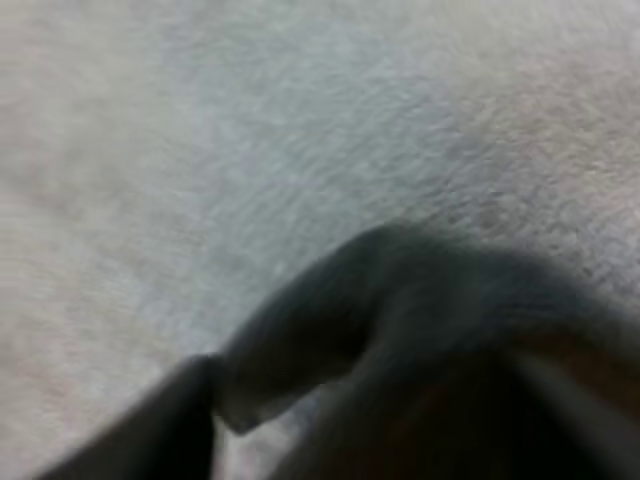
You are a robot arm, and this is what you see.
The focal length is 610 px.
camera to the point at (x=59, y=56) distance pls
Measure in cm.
Maybe 34.2 centimetres.
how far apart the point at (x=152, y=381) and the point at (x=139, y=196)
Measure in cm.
Roughly 9.7 centimetres in a straight line.
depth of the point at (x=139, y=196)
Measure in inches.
Maybe 12.7 inches.
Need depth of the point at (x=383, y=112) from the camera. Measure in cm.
Its depth is about 30.3 centimetres.
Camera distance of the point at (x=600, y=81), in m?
Its depth is about 0.284 metres.
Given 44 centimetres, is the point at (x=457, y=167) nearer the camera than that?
Yes
